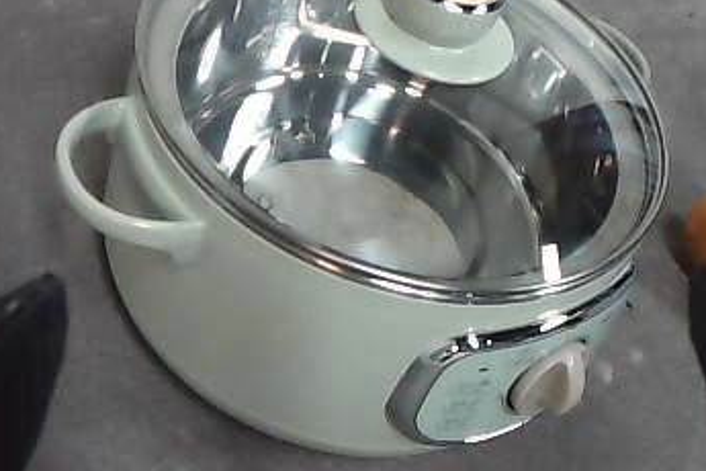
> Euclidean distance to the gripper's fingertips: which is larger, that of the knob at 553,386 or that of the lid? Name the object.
the lid
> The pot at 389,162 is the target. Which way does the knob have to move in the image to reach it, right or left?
left
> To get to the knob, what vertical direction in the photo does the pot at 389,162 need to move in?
down
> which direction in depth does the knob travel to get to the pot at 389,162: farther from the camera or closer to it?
farther
